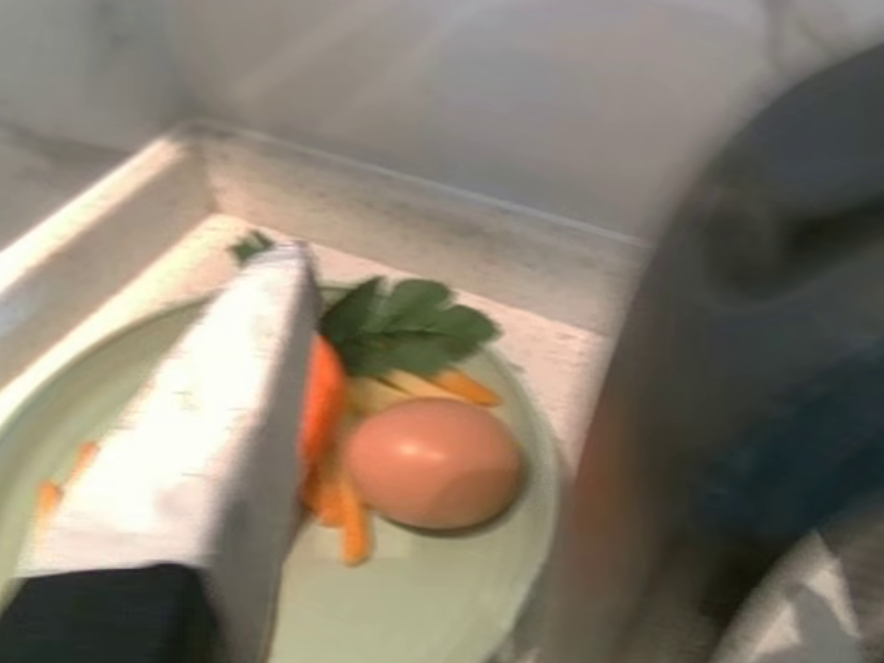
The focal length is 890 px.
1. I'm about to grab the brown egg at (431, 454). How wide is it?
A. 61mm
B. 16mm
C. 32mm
A
